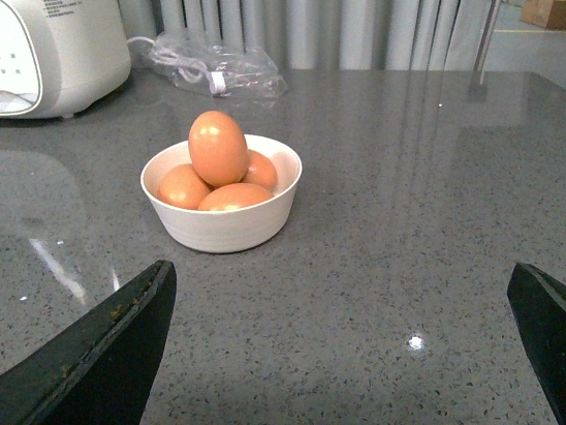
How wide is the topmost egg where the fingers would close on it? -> A grasp on the topmost egg requires a jaw opening of about 4 centimeters.
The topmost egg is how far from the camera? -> Seen from the camera, the topmost egg lies at a depth of 29 centimeters.
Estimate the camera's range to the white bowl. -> The white bowl lies at roughly 28 centimeters from the camera.
